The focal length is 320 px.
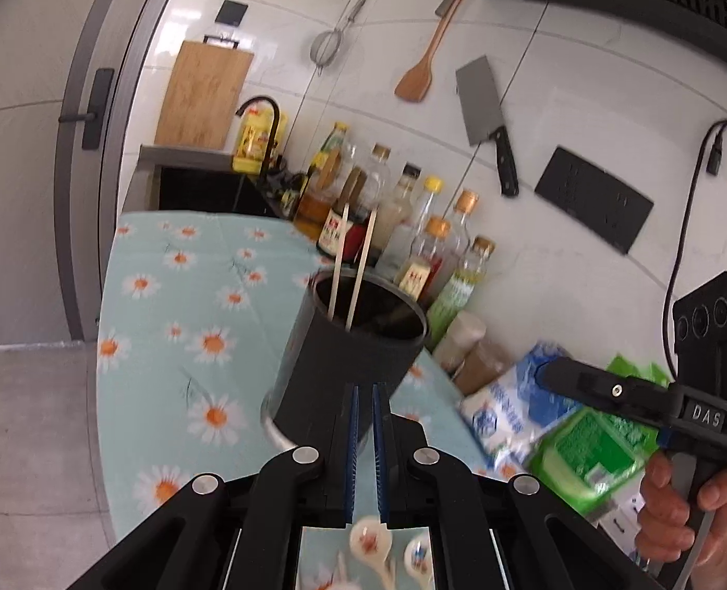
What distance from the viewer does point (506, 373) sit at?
0.41 metres

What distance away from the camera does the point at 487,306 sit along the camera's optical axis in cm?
50.3

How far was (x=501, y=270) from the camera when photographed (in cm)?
48.2

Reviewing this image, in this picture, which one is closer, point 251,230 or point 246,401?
point 246,401

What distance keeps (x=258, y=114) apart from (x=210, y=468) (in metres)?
1.05

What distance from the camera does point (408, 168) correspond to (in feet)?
1.84

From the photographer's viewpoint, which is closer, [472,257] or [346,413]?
[346,413]

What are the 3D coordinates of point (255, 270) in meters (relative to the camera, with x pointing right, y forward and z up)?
(-0.185, 0.534, 0.044)

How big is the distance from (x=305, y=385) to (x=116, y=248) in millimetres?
437

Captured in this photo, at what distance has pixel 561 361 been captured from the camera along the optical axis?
14.4cm

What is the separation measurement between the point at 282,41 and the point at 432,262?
0.96 meters

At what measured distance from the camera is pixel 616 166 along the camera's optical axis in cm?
32.0

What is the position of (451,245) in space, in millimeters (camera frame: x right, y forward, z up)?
(140, 495, 79)

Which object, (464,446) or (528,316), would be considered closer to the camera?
(464,446)

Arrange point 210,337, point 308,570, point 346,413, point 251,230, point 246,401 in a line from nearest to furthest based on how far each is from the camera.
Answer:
point 346,413 < point 308,570 < point 246,401 < point 210,337 < point 251,230

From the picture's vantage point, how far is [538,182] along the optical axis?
1.369 ft

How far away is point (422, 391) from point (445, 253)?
0.22m

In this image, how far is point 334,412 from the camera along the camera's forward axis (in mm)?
250

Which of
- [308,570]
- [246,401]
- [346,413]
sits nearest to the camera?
[346,413]

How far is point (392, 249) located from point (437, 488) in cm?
53.9

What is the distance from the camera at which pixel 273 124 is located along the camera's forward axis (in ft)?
2.90

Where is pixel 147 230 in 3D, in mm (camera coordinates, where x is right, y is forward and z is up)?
(-409, 503, 129)

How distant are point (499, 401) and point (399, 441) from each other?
0.37 metres
